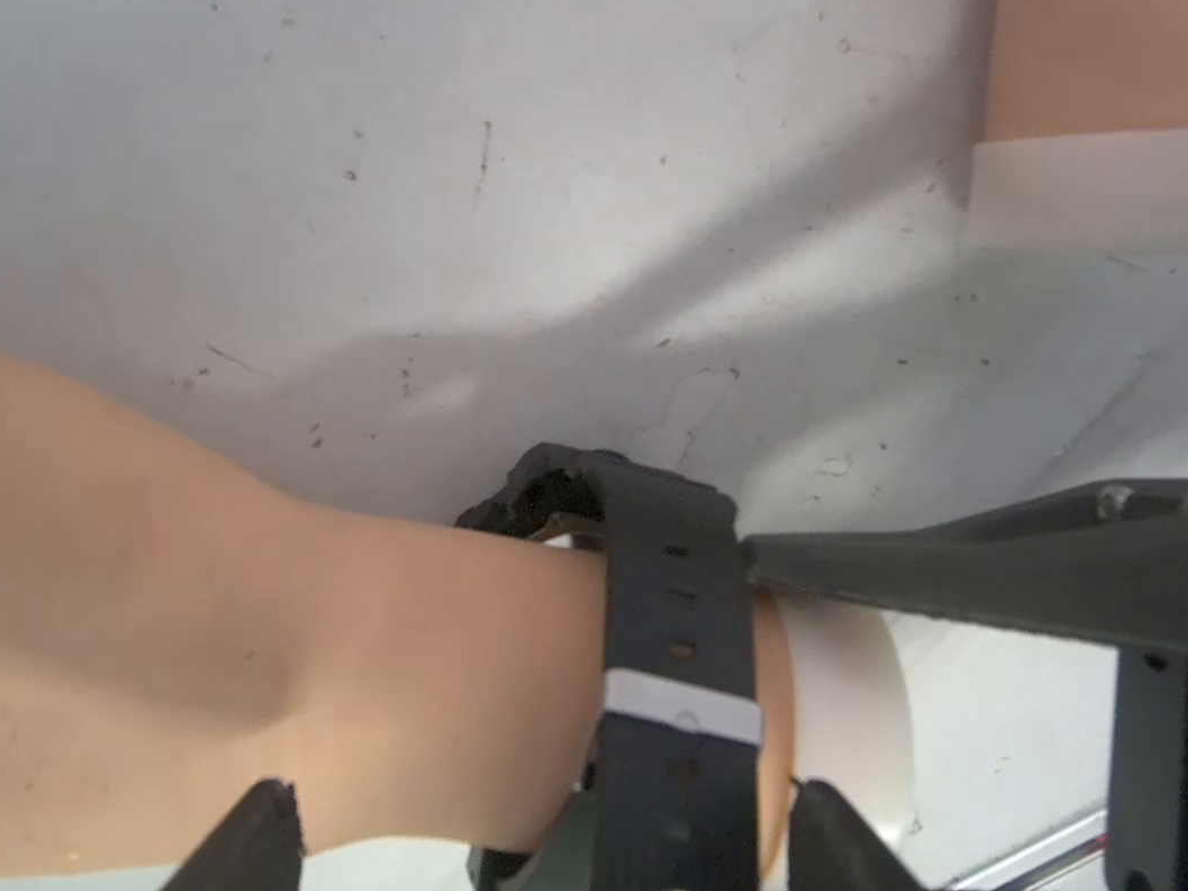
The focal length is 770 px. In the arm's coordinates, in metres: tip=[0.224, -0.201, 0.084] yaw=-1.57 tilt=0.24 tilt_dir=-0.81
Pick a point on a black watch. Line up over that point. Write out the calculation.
Black watch: at (649, 854)
Where the gripper would land: (554, 825)
Gap right in the picture ≈ 0.010 m
Gap up in the picture ≈ 0.001 m
Picture right, in the arm's axes = (cos(yaw), sin(yaw)) = (cos(-1.57), sin(-1.57)) = (0.001, -1.000)
Picture up, in the arm's axes = (-sin(yaw), cos(yaw)) = (1.000, 0.001)
Move = gap right × picture right + gap up × picture up = 0.010 × (0.001, -1.000) + 0.001 × (1.000, 0.001) = (0.001, -0.010) m
New position = tip + move = (0.224, -0.201) + (0.001, -0.010) = (0.225, -0.211) m
Length of the move = √(0.001² + (-0.010)²) = 0.010 m
Lined up before the move (within 0.02 m)? 0.010 < 0.02, so yes
